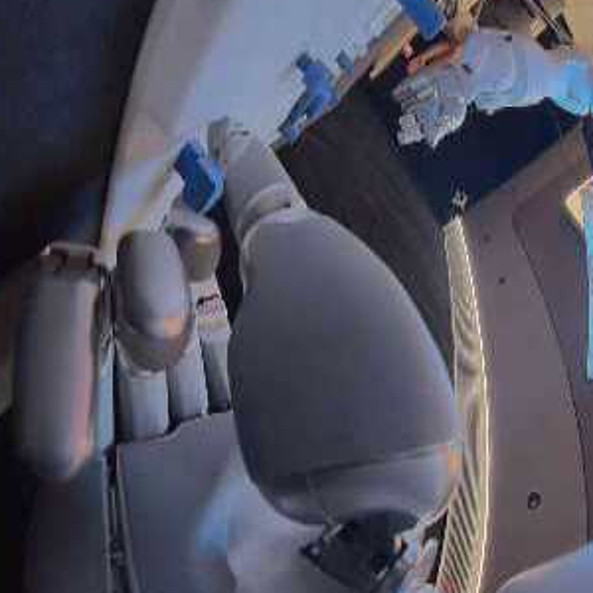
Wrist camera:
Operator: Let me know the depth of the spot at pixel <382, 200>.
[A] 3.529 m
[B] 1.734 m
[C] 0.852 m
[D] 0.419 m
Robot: B
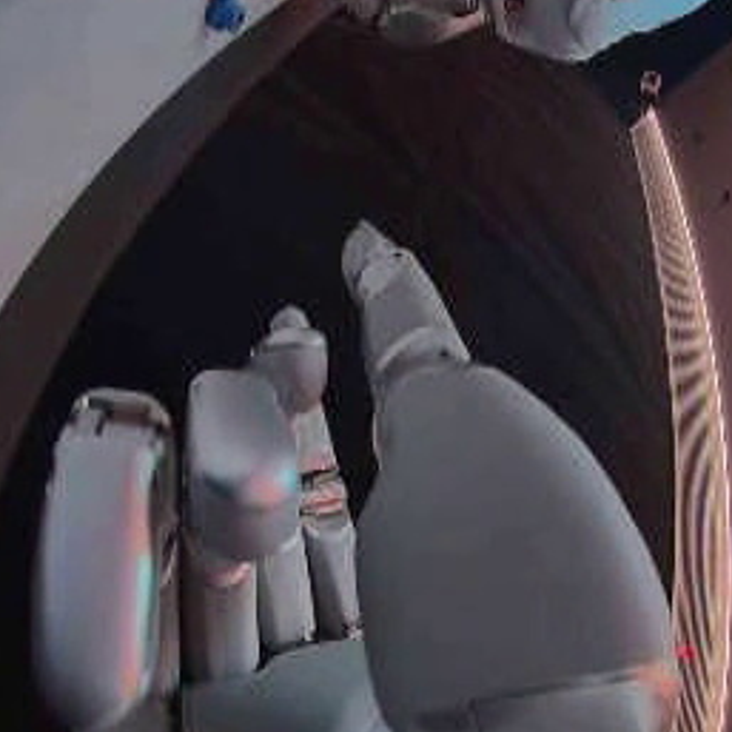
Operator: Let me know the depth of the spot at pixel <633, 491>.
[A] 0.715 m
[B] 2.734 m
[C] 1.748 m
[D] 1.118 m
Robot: D
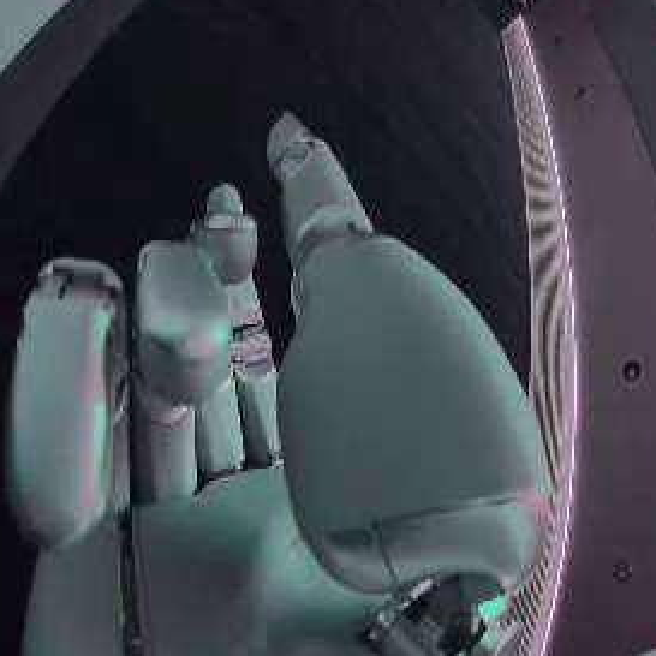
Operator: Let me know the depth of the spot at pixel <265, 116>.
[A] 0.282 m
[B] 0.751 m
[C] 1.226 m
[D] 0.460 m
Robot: B
